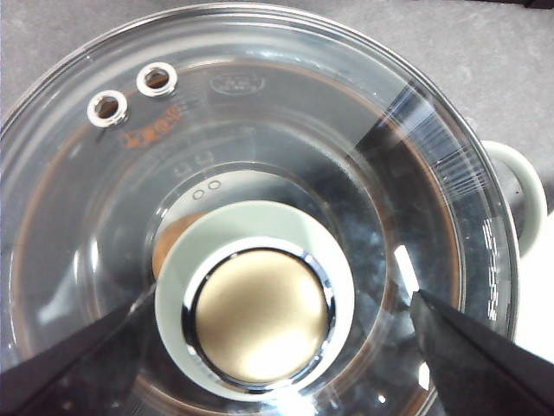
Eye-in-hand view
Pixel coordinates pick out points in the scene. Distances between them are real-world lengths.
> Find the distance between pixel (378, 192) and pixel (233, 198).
~92 mm
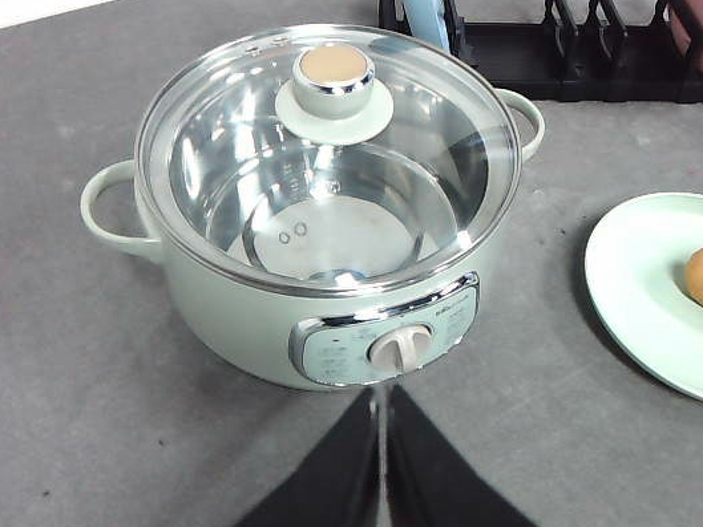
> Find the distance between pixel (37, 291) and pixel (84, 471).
~159 mm
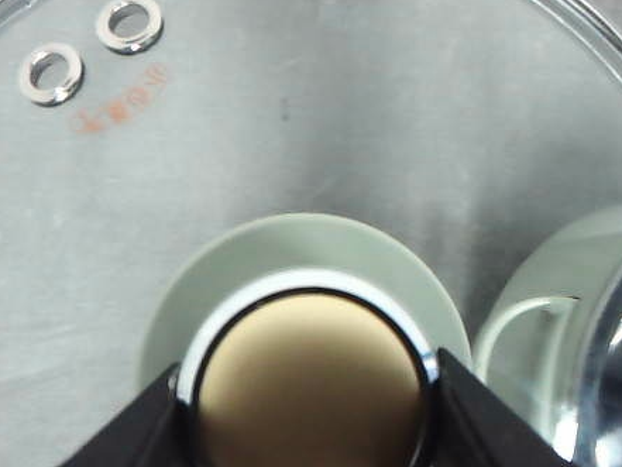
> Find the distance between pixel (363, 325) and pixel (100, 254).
~324 mm
